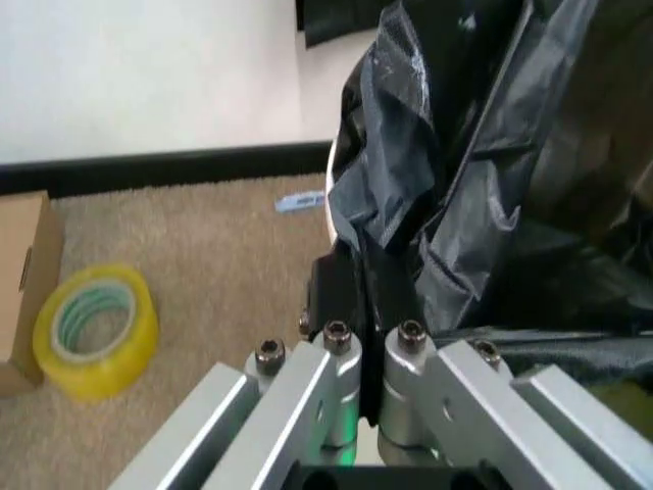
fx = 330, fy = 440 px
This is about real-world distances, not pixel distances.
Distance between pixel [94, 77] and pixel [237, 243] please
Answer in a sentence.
The segment joining pixel [94, 77] and pixel [237, 243] has a length of 0.248 meters.
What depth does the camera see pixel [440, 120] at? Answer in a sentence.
The depth of pixel [440, 120] is 0.126 meters.
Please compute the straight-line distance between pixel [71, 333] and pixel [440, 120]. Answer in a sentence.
The distance separating pixel [71, 333] and pixel [440, 120] is roughly 0.459 meters.
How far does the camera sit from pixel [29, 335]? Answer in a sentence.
The estimated depth of pixel [29, 335] from the camera is 0.368 meters.
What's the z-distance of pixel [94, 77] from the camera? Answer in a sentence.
Pixel [94, 77] lies at roughly 0.428 meters from the camera.
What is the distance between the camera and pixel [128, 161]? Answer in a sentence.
From where the picture was taken, pixel [128, 161] is about 0.506 meters away.
